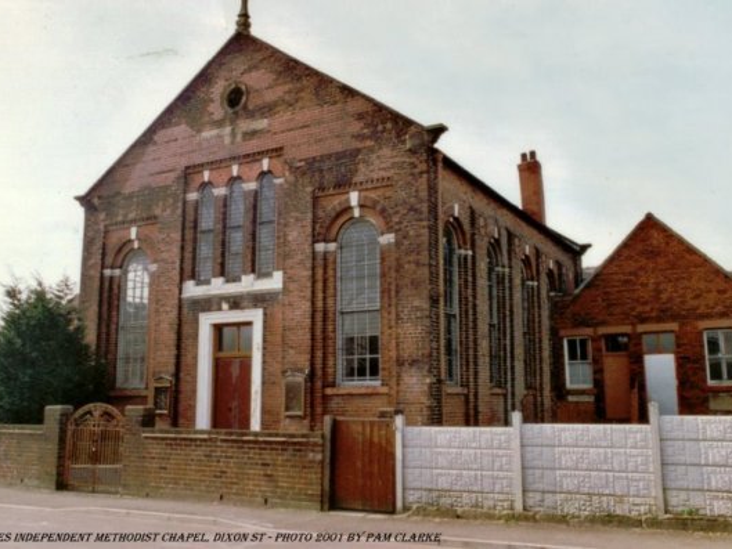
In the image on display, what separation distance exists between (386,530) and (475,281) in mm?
9977

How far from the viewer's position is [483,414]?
1883 centimetres

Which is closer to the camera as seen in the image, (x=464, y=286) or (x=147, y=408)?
(x=147, y=408)

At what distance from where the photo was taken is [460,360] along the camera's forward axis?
18.5 metres

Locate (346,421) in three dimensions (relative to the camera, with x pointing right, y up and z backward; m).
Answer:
(-0.34, -2.56, -12.80)

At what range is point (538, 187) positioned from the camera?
102ft

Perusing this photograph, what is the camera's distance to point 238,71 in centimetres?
2012

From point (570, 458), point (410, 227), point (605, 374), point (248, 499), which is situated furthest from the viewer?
point (605, 374)

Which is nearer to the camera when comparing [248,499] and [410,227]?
[248,499]

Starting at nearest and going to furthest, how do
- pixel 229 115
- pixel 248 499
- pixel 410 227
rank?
pixel 248 499 < pixel 410 227 < pixel 229 115

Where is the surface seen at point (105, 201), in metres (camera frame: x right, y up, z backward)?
(-7.86, 2.22, -22.07)

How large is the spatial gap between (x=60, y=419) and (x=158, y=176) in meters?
7.98

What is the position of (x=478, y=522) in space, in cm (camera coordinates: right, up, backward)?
(175, -386, -1142)

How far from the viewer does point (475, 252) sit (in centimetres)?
1991

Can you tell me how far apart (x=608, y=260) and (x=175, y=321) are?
48.7 feet

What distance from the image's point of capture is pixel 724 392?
892 inches

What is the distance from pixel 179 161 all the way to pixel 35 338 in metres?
6.14

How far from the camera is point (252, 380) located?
59.5ft

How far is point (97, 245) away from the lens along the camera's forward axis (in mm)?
21869

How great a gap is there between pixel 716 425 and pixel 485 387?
354 inches

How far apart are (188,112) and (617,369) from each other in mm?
16011

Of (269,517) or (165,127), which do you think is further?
(165,127)

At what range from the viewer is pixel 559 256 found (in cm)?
2921
